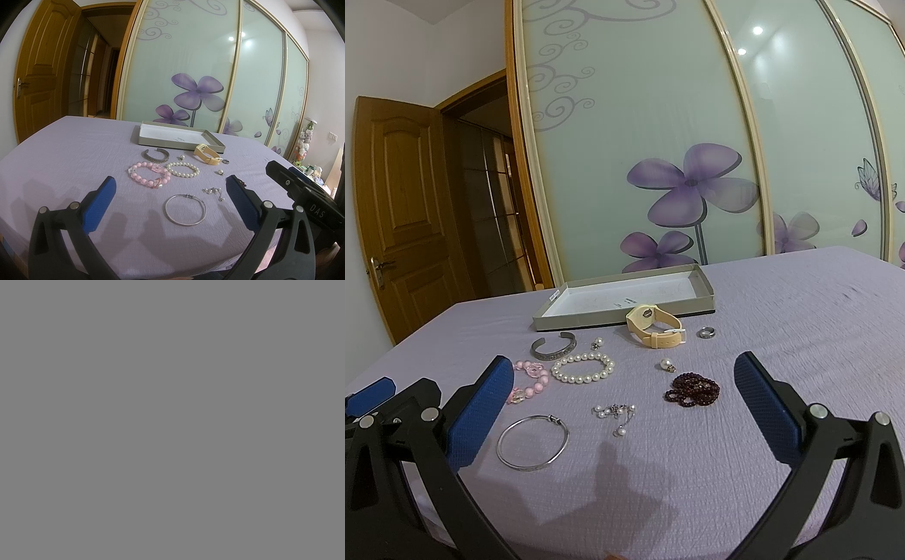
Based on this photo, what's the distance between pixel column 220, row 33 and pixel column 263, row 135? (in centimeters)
120.9
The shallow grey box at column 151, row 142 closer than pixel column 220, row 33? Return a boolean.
true
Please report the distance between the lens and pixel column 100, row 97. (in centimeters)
309.8
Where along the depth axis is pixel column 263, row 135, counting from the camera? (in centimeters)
130.8
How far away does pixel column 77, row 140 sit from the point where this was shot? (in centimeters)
33.0
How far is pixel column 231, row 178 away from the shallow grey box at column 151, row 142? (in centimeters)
30.9
